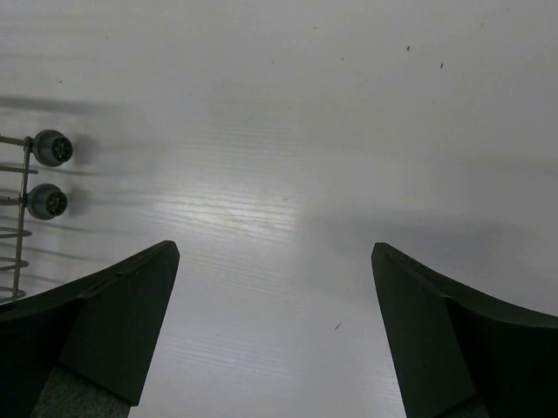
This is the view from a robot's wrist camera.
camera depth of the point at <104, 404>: 9.2 cm
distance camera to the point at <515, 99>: 28.2 cm
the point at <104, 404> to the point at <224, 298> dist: 23.8 cm
